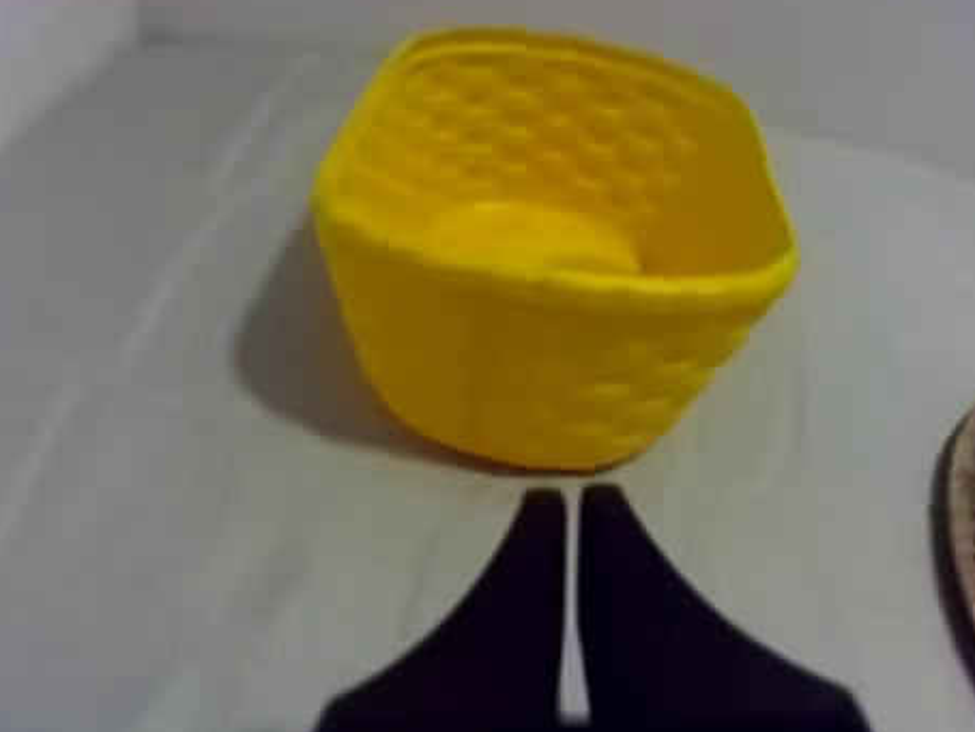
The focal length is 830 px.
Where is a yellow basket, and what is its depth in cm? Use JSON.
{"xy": [553, 220], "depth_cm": 48.3}
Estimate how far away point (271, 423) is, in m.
0.364
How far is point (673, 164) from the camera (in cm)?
46.1
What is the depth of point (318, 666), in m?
0.278
